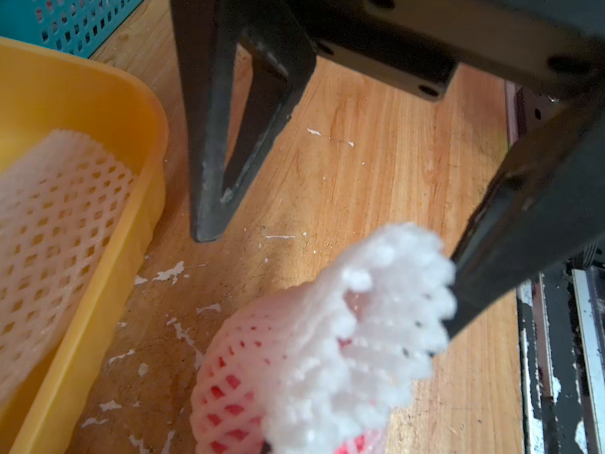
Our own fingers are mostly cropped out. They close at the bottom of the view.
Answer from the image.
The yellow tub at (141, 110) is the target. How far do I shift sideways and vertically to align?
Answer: 9.2 cm to the left / 6.9 cm up.
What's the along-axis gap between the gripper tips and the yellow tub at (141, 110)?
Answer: 15.6 cm.
